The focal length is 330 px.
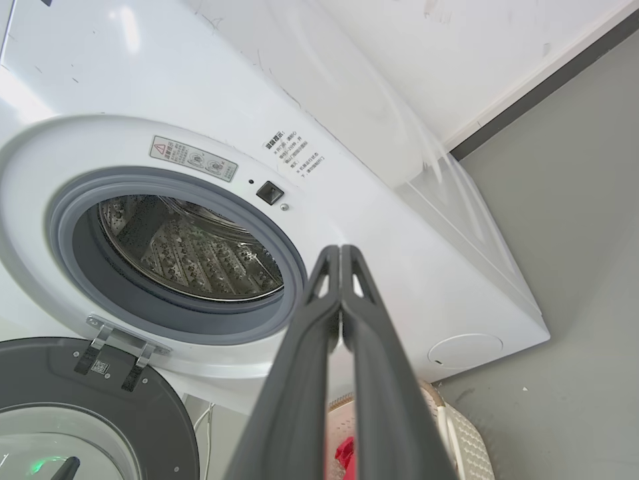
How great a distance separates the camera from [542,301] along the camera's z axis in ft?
1.764

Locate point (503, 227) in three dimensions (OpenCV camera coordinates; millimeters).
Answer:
(398, -27, 688)

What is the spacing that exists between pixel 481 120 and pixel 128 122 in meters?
0.837

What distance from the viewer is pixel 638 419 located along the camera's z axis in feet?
1.197

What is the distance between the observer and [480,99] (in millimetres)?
809

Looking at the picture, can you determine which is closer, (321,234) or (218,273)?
(321,234)

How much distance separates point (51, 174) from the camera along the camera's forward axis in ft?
1.166

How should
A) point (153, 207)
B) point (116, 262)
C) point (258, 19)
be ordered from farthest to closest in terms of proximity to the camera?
point (153, 207)
point (116, 262)
point (258, 19)

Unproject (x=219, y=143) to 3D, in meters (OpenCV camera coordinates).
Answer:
(-0.095, -0.092, 0.315)

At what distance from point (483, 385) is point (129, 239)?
0.713 m

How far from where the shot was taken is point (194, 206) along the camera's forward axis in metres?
0.878

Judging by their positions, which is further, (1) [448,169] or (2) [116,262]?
(1) [448,169]

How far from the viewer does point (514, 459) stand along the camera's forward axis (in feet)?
1.473

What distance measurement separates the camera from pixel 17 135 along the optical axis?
31.0cm

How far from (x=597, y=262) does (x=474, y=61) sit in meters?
0.534

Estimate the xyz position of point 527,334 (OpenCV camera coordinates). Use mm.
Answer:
(308, 140, 468)

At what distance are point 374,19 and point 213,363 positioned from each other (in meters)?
0.795

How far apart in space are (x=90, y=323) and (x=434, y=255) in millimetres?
551

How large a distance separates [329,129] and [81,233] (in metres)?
0.380

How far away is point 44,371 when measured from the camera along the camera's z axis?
0.482 meters

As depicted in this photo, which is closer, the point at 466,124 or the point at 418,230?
the point at 418,230

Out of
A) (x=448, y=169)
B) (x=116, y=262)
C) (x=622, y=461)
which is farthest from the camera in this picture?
(x=448, y=169)

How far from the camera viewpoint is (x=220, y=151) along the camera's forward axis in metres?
0.321
